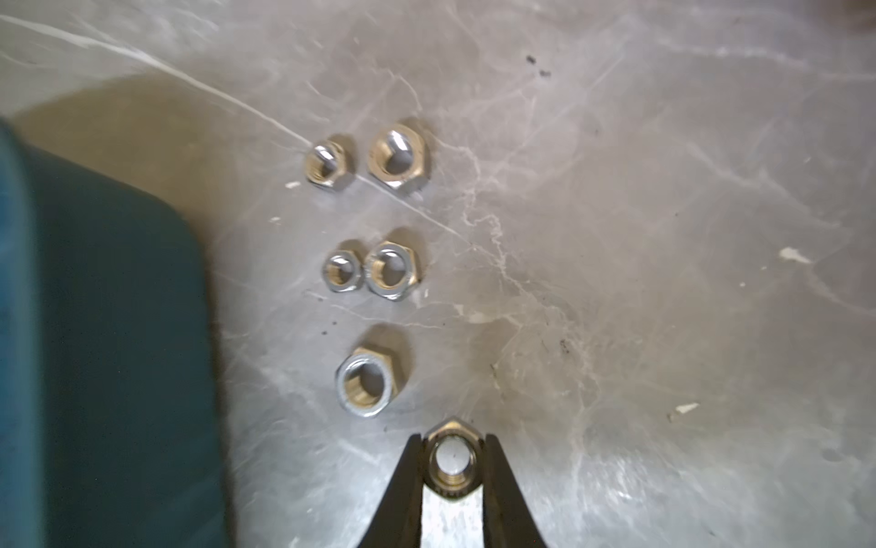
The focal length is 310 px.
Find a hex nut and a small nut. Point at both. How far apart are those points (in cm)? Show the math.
Hex nut: pixel (451, 486), depth ≈ 8.9 cm
Small nut: pixel (366, 385), depth ≈ 12.9 cm
Offset across the image ≈ 3.8 cm
Depth offset = 12.9 - 8.9 = 4.0 cm
Total distance = √(offset across the image² + depth offset²) = √(3.8² + 4.0²) = 5.5 cm
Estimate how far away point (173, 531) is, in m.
0.104
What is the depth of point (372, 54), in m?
0.147
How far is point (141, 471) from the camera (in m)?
0.095
